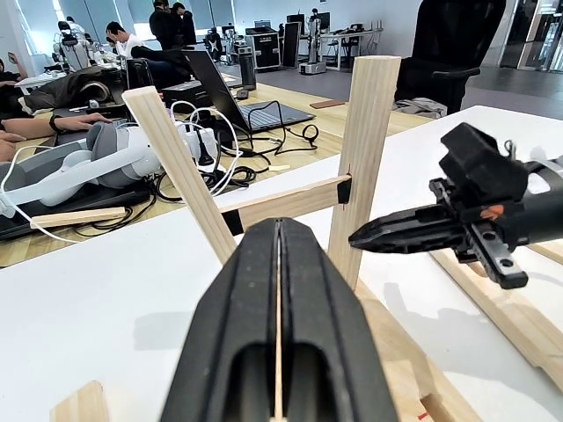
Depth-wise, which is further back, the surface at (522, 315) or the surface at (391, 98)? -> The surface at (522, 315).
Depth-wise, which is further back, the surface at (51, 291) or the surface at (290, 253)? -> The surface at (51, 291).
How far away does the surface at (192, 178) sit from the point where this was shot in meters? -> 0.180 m.
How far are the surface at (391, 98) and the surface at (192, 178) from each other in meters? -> 0.163 m.
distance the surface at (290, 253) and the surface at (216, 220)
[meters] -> 0.136 m.
